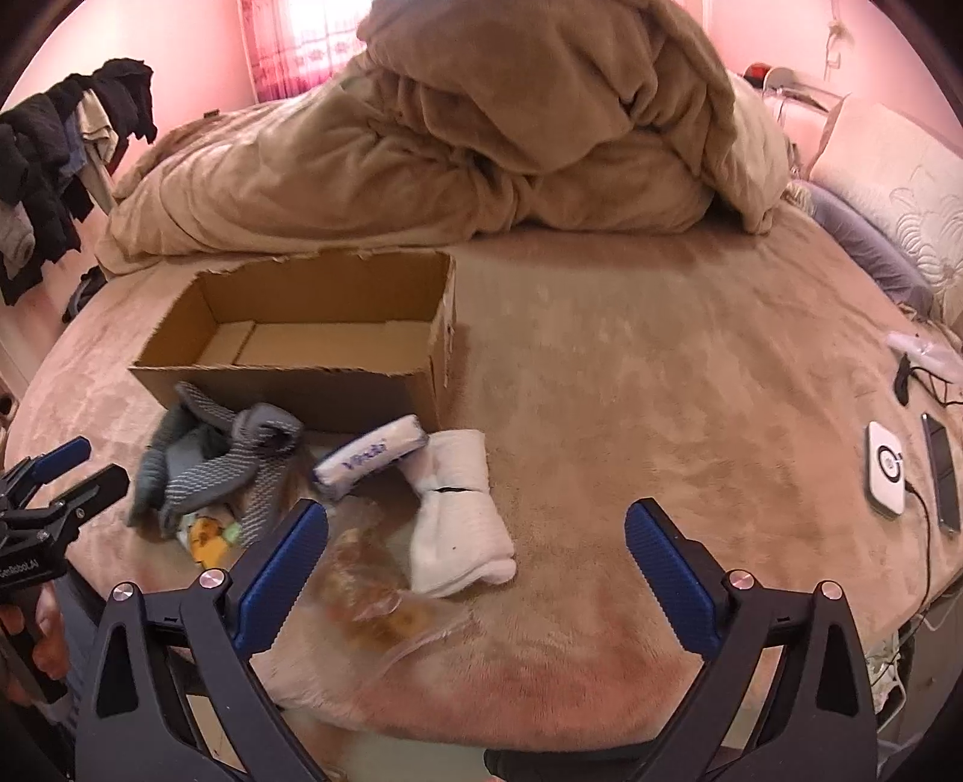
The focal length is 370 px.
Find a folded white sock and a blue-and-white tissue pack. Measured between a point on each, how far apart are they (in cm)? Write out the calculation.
Folded white sock: at (458, 518), depth ≈ 17.4 cm
Blue-and-white tissue pack: at (371, 458), depth ≈ 16.1 cm
Offset across the image ≈ 5.0 cm
Depth offset = 17.4 - 16.1 = 1.3 cm
Straight-line distance = √(offset across the image² + depth offset²) = √(5.0² + 1.3²) = 5.2 cm
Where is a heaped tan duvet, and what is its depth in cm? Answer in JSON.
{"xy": [482, 151], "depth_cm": 33.9}
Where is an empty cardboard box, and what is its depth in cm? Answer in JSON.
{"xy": [289, 385], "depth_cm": 19.6}
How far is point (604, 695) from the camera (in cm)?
13.7
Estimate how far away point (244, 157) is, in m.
0.364
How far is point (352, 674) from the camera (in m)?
0.152
